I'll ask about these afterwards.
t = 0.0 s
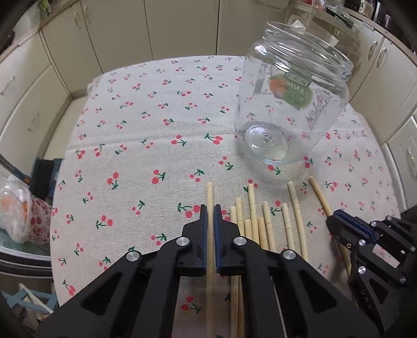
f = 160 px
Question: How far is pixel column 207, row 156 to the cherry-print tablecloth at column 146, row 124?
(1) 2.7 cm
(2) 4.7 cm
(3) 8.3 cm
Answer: 3

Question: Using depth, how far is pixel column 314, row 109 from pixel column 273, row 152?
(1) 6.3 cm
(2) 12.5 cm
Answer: 1

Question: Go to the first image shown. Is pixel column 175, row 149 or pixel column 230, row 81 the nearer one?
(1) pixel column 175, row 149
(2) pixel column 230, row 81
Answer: 1

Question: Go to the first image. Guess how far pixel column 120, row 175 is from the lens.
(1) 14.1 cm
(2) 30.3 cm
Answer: 1

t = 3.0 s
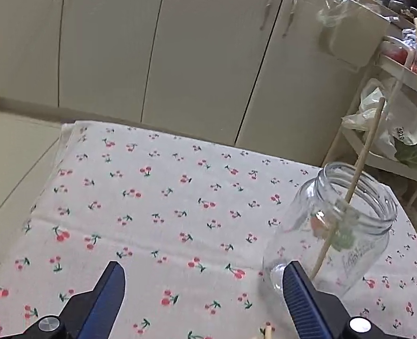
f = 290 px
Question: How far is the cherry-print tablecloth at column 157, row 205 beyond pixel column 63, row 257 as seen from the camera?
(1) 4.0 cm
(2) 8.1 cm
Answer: 2

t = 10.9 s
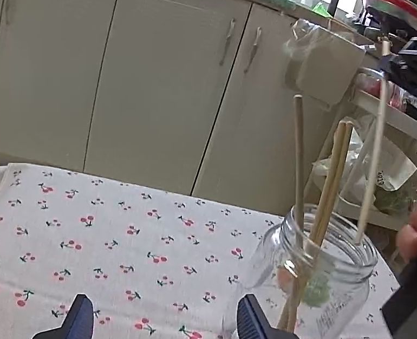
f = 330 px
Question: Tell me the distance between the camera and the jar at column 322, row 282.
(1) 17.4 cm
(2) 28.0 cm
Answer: 1

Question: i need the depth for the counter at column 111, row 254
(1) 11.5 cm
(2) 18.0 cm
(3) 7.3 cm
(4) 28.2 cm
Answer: 4

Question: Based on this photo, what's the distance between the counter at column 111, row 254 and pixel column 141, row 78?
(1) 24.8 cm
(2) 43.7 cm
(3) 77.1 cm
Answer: 3

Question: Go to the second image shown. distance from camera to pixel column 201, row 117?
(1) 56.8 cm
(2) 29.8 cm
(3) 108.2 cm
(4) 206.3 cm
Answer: 3

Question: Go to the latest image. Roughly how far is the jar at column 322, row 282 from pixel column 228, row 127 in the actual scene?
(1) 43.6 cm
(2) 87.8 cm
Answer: 2

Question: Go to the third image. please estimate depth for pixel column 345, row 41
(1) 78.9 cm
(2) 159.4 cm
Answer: 1

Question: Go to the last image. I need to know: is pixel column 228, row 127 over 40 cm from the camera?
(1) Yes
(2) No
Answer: 1

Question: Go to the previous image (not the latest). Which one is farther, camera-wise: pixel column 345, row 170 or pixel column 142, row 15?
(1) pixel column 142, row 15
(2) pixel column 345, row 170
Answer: 1

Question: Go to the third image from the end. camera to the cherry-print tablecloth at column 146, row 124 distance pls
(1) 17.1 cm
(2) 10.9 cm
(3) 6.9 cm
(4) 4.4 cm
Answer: 1

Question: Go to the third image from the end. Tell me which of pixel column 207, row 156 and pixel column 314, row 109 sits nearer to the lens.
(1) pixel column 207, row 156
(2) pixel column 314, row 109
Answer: 2

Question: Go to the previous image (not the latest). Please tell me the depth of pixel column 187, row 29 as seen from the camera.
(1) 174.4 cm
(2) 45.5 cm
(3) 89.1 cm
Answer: 3

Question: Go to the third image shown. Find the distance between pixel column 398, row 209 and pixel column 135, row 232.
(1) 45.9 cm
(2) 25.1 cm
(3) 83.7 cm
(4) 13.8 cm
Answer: 3

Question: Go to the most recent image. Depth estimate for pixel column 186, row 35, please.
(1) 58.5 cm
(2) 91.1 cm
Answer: 2

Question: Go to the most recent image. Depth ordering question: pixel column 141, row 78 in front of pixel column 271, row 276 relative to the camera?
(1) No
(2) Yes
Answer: 1

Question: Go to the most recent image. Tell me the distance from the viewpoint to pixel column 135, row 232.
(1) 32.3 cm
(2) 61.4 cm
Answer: 1

